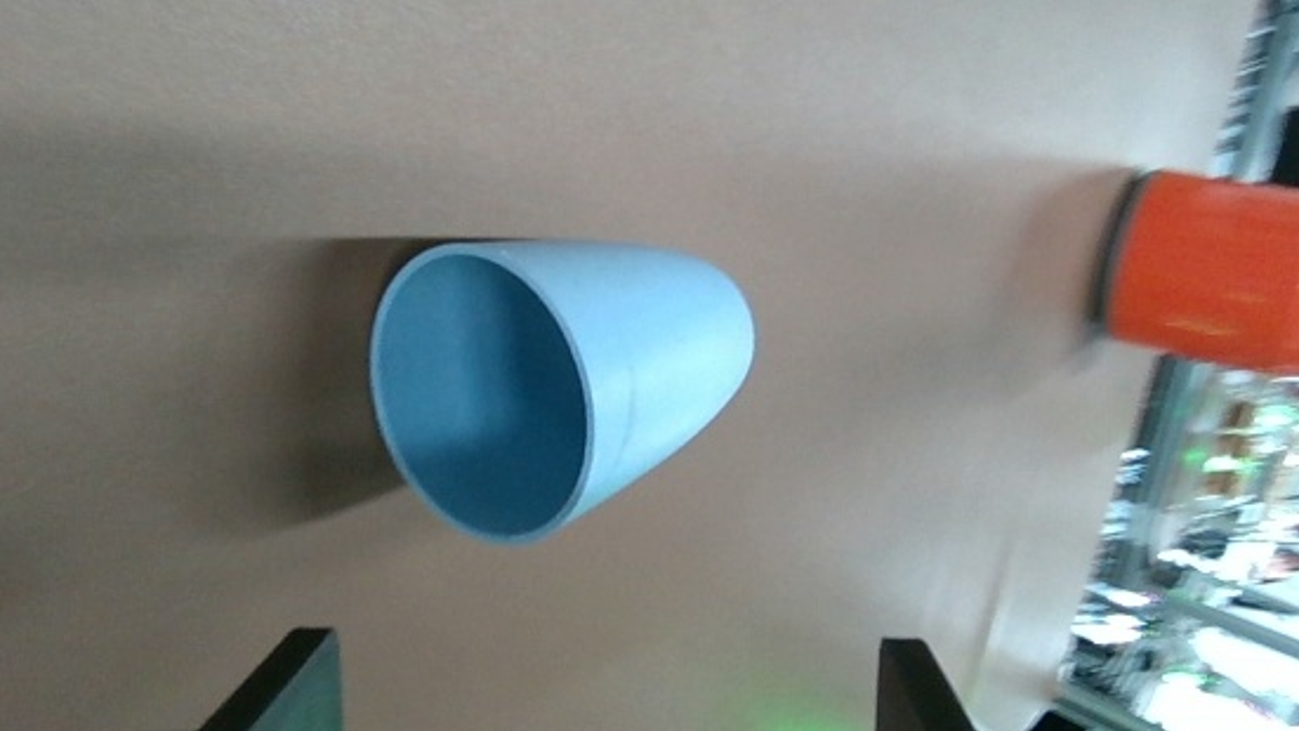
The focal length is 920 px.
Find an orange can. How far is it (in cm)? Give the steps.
Pixel: (1222, 272)
Opposite edges: (1212, 362), (1252, 185)
Apparent size = √((1252 − 1212)² + (362 − 185)²) = 181 px
True size ≈ 17.2 cm
Depth = focal length × true size / apparent size = 920 × 17.2 / 181 = 87.4 cm
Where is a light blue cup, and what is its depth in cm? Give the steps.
Pixel: (543, 369)
Opposite edges: (373, 391), (736, 391)
Apparent size = 736 − 373 = 363 px
True size ≈ 10.9 cm
Depth = focal length × true size / apparent size = 920 × 10.9 / 363 = 27.6 cm
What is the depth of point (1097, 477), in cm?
121.3
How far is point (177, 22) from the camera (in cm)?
19.5
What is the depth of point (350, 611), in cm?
27.5
